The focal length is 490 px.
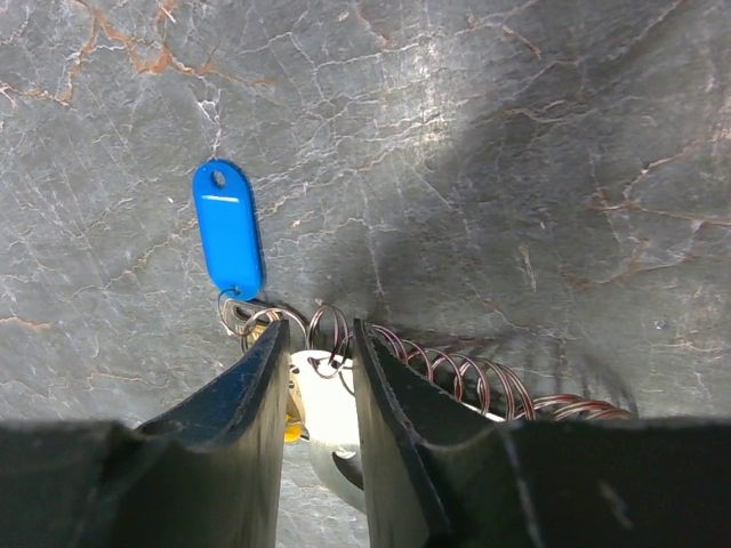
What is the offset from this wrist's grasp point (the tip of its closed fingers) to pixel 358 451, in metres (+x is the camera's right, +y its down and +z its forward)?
(0.011, 0.048, 0.034)

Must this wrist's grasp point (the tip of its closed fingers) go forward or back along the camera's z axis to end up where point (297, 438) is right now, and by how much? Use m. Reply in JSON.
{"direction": "forward", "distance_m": 0.045}

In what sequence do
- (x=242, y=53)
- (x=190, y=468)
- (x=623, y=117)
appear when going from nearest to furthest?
(x=190, y=468)
(x=623, y=117)
(x=242, y=53)

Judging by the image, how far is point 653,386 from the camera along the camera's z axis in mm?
128

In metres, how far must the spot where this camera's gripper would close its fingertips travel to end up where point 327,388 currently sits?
0.031

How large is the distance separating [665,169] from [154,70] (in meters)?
0.137

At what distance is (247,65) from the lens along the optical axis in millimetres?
131

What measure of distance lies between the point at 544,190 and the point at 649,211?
2.2cm

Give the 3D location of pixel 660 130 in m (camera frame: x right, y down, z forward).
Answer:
(0.059, -0.029, 0.103)

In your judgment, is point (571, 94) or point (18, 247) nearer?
point (571, 94)

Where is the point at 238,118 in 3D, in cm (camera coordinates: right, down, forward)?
(-3.7, -4.5, 14.0)

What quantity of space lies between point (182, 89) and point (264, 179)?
0.036 metres

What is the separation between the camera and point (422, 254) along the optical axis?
0.136 metres

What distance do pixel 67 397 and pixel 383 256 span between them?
232mm

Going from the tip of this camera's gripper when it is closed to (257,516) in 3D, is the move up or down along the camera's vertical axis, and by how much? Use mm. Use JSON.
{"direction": "down", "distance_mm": 19}

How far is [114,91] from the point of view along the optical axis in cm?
15.3

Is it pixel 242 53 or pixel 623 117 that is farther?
pixel 242 53

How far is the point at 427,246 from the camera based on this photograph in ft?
0.443

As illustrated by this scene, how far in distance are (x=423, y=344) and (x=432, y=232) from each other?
0.037m

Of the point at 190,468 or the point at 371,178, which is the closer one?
the point at 190,468

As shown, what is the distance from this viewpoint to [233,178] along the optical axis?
0.487ft

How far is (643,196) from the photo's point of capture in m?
0.110

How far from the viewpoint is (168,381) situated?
0.219 metres

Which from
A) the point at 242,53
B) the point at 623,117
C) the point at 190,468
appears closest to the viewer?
the point at 190,468

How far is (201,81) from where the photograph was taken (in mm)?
139

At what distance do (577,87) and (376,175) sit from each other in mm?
50

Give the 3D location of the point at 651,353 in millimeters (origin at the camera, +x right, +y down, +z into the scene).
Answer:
(69, 19, 125)
